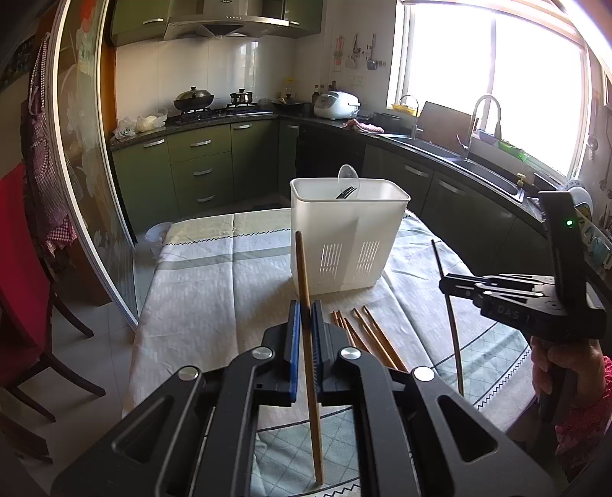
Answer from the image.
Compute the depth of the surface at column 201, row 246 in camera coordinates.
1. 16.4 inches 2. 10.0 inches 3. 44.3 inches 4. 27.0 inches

1

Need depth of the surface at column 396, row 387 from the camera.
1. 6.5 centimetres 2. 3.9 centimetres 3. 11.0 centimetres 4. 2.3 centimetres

1

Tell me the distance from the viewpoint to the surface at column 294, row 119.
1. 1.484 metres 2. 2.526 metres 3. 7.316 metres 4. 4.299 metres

1

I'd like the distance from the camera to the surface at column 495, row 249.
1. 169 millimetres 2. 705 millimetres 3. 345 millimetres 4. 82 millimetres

2

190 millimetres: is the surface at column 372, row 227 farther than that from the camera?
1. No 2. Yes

2

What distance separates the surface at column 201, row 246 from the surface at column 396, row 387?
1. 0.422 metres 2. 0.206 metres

1

